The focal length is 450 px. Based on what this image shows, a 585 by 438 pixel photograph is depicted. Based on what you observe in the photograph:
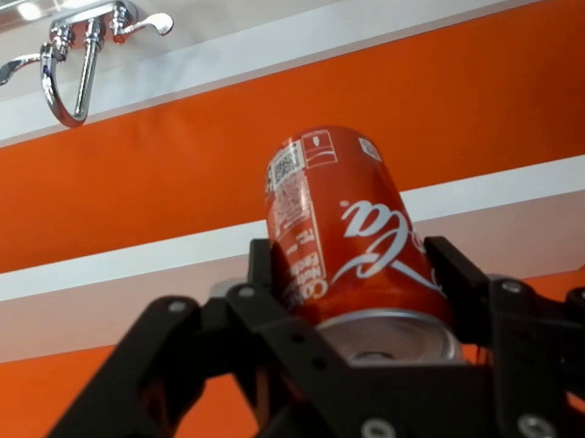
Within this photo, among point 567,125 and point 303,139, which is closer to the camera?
point 303,139

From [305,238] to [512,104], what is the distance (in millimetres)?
549

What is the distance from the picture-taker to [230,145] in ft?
2.17

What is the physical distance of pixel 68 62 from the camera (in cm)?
74.8

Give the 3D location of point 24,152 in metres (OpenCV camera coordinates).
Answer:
(-0.464, -0.116, 0.749)

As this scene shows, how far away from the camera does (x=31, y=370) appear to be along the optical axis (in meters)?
0.54

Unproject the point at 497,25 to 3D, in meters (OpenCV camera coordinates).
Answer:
(0.291, -0.276, 0.656)

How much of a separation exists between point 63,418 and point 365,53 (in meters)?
0.69

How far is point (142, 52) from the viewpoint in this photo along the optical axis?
0.76 metres

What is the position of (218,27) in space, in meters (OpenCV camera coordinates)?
(-0.123, -0.319, 0.736)

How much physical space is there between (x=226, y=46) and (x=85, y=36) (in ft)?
0.74

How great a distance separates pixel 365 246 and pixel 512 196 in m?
0.22

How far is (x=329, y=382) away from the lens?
0.270 ft

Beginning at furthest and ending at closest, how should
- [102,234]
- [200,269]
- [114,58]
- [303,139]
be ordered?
[114,58]
[102,234]
[200,269]
[303,139]

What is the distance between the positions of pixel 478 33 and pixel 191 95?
44.0 cm

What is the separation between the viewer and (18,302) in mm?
368

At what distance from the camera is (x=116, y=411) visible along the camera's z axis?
3.19 inches

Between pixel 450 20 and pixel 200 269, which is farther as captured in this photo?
pixel 450 20

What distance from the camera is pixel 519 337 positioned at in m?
0.10

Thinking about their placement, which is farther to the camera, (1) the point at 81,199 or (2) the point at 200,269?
(1) the point at 81,199

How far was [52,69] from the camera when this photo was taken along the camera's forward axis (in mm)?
533

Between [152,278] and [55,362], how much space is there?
0.966ft

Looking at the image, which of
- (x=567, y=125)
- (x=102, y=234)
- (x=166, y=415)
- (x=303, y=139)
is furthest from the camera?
(x=102, y=234)
